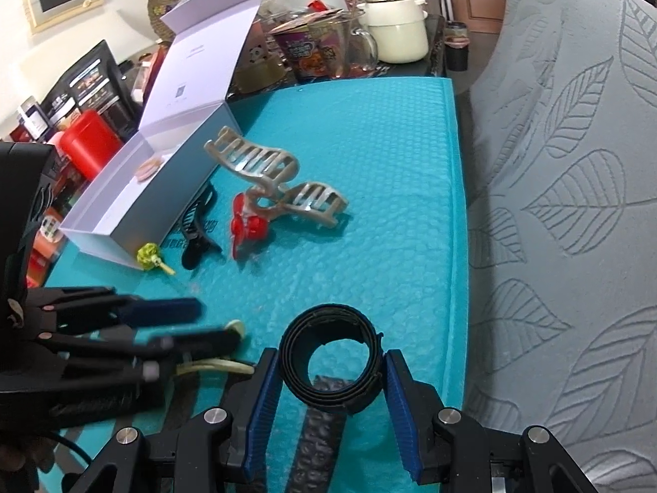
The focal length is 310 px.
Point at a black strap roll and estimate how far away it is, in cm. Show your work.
Position in the image: (324, 323)
Edges: (279, 356), (382, 360)
Span in the image = √((382 - 279)² + (360 - 356)²) = 103 px
Real span ≈ 3.8 cm
Depth = focal length × real span / span in the image = 310 × 3.8 / 103 = 11.4 cm
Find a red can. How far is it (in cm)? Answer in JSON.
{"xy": [88, 141], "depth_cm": 38.8}
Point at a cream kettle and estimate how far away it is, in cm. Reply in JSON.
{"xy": [393, 17], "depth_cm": 33.1}
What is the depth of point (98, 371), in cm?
8.6
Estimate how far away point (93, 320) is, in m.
0.139
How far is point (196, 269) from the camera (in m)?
0.252
